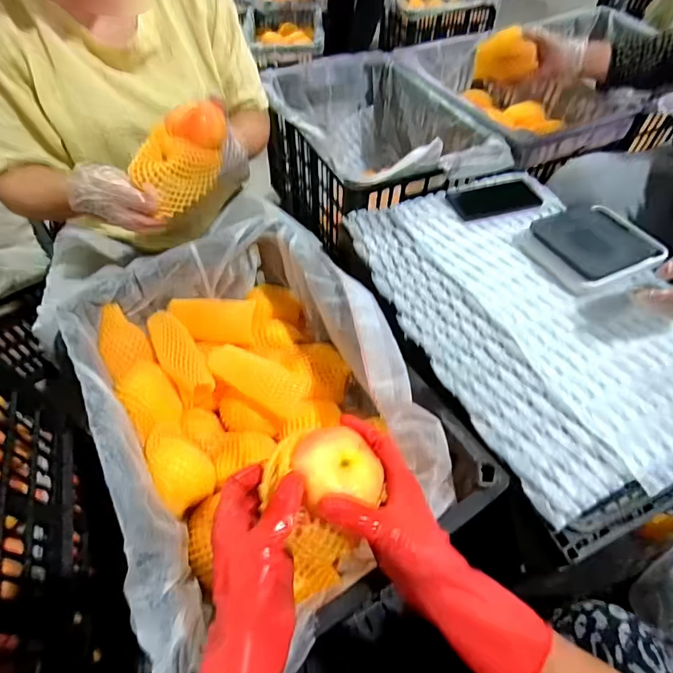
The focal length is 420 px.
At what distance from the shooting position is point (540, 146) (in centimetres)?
85.9

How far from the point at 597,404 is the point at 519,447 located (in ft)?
0.409

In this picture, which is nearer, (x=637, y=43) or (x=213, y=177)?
(x=213, y=177)

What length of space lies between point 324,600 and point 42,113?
73.4cm

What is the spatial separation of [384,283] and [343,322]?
142 mm

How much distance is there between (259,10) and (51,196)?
6.503ft

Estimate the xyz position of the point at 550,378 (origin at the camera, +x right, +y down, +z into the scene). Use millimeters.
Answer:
(279, 55, 543)

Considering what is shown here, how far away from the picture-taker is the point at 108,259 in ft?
2.402

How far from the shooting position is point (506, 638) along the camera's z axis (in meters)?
0.293

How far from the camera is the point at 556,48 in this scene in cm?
82.5

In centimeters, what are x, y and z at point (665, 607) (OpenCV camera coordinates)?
(42.8, 35.2, 54.1)

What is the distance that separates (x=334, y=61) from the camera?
1024mm

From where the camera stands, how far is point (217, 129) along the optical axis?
1.839ft

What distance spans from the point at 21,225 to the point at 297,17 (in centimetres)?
188.9

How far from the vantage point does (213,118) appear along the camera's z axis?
0.551m

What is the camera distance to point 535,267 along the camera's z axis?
654mm

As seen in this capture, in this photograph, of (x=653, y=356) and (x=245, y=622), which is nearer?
(x=245, y=622)

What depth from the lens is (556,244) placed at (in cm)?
64.1

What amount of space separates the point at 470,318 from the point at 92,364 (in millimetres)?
512

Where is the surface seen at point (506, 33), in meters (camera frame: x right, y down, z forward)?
(0.332, -0.591, 0.807)

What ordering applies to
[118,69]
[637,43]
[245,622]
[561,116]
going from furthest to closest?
1. [561,116]
2. [637,43]
3. [118,69]
4. [245,622]

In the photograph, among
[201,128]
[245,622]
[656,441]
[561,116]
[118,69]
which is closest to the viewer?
[245,622]
